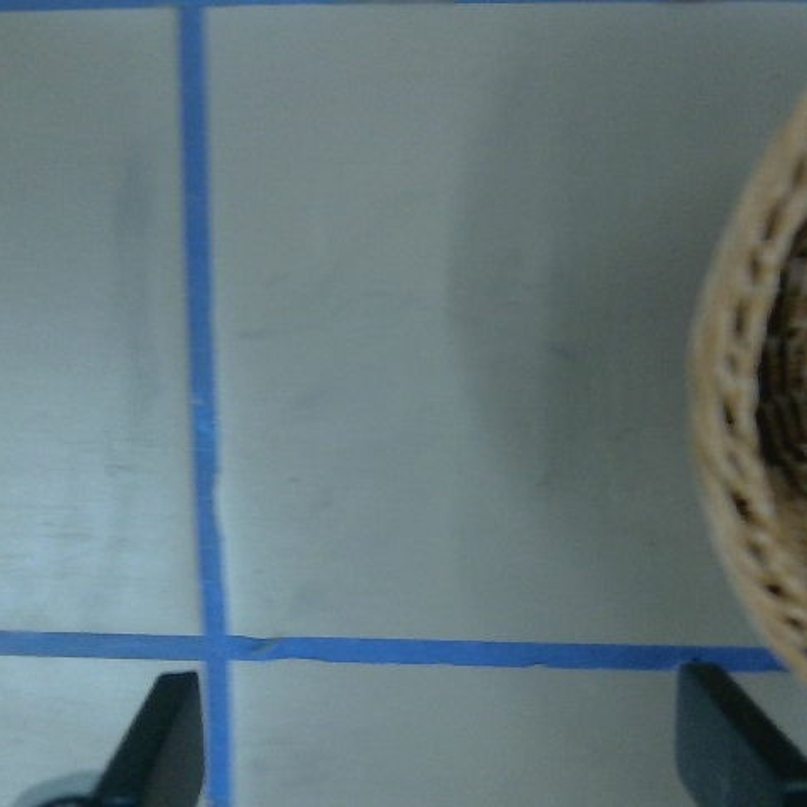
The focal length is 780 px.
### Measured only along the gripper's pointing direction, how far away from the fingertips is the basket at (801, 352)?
Looks like 10.5 cm.

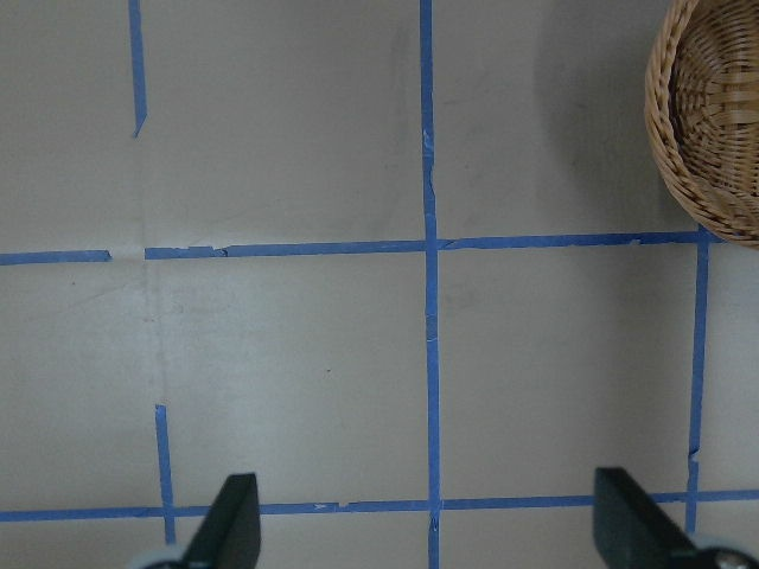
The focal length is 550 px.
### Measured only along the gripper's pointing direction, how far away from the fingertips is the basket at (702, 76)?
Looks like 30.4 cm.

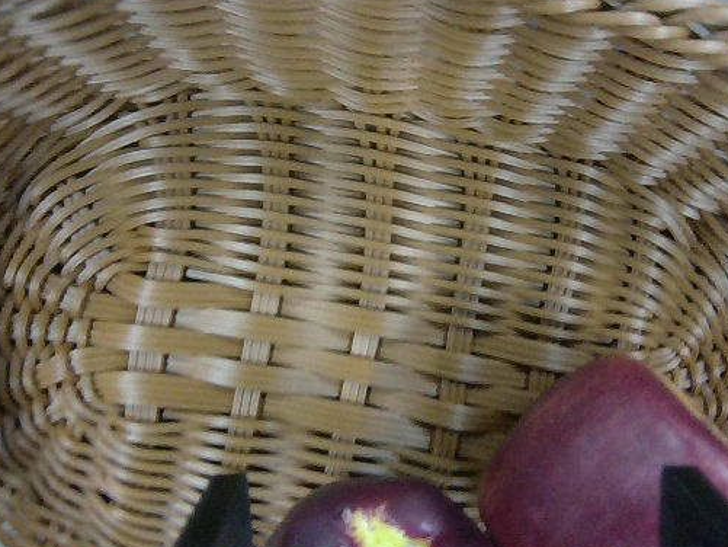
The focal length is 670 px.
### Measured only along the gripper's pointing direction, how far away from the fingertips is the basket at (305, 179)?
Looks like 6.4 cm.

